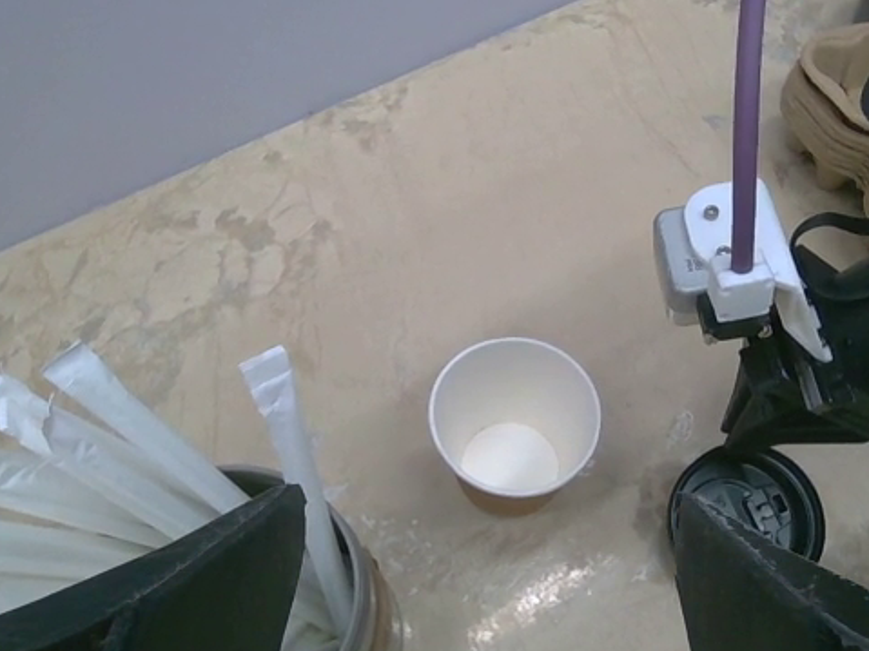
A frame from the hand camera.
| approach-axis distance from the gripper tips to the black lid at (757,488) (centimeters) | 15.5 |
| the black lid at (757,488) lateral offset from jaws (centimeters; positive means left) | -14.8 |
